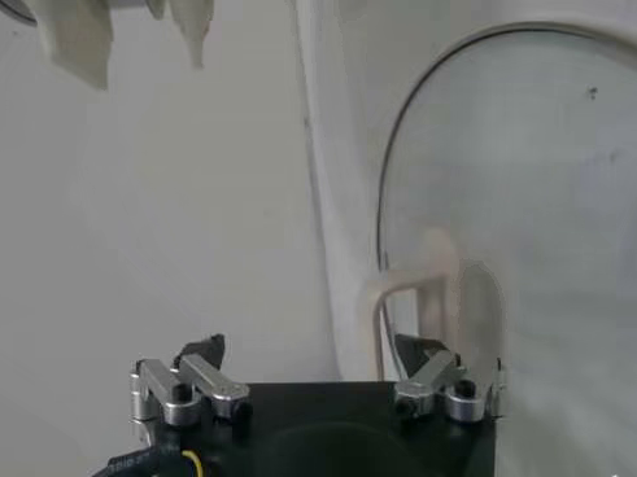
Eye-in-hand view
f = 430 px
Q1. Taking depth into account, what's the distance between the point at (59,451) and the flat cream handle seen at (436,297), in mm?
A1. about 542 mm

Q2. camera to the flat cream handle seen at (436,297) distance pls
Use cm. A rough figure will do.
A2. about 29 cm

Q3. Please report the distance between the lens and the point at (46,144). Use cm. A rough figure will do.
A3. about 47 cm

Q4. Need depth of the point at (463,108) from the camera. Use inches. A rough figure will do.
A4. about 9 in

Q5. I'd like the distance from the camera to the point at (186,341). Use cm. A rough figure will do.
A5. about 55 cm

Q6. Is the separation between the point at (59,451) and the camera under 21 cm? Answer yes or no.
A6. no

